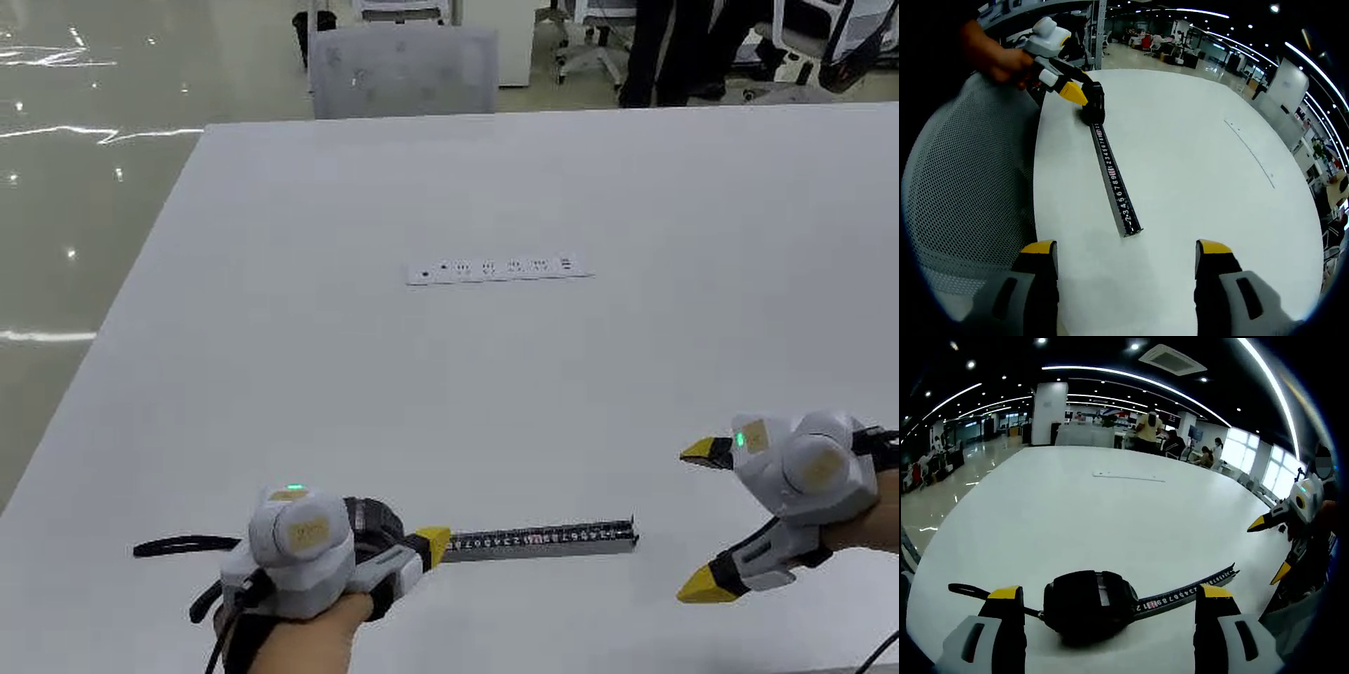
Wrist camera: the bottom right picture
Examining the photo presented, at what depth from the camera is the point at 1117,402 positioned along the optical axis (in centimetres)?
526.2

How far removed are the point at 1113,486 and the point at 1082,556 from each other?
27.8cm

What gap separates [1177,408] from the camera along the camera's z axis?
17.722 feet

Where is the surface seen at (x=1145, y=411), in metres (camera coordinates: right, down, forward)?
(1.352, -4.917, 5.599)

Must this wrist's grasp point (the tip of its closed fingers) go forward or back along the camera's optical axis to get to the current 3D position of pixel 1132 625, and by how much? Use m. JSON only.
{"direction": "forward", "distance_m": 0.027}

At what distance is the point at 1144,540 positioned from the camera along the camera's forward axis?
274mm

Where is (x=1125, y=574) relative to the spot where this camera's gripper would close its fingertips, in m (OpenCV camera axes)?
(0.008, 0.026, 0.090)

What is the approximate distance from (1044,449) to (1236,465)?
6678mm

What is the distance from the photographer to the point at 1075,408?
16.683 feet

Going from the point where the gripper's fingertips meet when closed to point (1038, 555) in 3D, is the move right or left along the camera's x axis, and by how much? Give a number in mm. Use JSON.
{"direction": "left", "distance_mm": 123}

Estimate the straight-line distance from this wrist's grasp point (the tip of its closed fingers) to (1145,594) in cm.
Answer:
8.9

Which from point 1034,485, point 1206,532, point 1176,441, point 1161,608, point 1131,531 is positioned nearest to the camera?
point 1161,608

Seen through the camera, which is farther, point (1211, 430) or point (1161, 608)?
point (1211, 430)

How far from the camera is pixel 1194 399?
3.607 meters

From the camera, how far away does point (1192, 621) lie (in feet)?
0.484

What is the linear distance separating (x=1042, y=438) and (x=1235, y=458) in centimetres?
777.2

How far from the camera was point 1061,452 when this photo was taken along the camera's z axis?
735 millimetres

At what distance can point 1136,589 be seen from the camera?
18.7 centimetres

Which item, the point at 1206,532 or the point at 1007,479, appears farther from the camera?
the point at 1007,479

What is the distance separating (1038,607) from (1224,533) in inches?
17.93

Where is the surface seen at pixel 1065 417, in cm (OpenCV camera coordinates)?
(-203.2, -385.8, 466.9)

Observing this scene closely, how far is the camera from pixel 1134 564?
224mm

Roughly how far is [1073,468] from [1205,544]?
0.503 m

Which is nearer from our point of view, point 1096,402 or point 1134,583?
point 1134,583

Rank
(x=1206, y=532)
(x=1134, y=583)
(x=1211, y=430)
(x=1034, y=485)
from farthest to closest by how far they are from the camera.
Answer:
(x=1211, y=430), (x=1034, y=485), (x=1206, y=532), (x=1134, y=583)

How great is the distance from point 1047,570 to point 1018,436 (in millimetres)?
6171

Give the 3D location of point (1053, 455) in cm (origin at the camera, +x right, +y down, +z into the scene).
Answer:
(-31.8, -30.5, 66.2)
